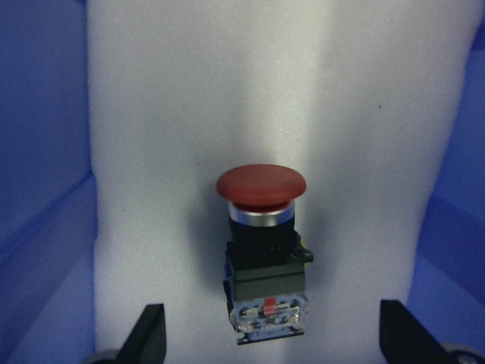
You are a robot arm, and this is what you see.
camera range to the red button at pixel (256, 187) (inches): 5.7
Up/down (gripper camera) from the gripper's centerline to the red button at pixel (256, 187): up
